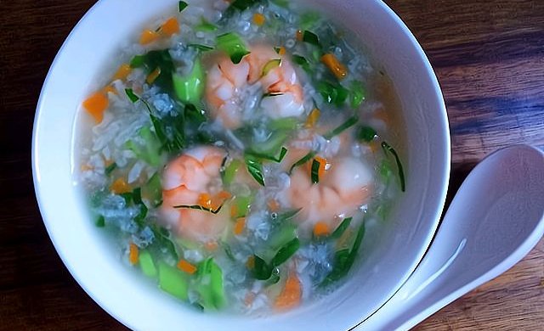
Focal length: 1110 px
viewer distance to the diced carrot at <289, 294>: 17 inches
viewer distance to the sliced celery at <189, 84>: 17 inches
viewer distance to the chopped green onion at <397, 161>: 17 inches
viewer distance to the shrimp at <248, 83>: 17 inches
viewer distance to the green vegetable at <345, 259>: 17 inches
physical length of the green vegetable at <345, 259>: 1 inch
